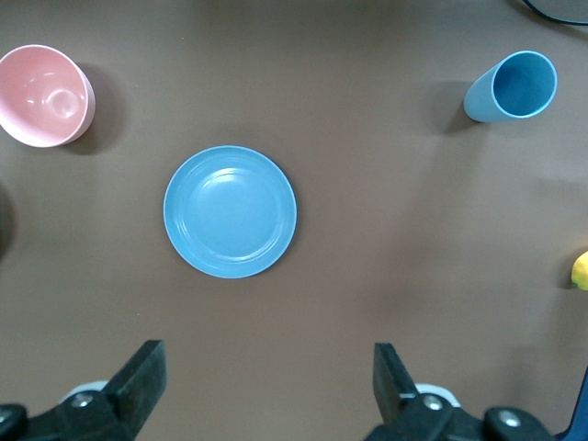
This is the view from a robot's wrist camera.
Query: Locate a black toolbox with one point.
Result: I can't answer that: there isn't a black toolbox in the photo.
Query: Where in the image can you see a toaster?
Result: I can't tell, because I don't see any toaster.
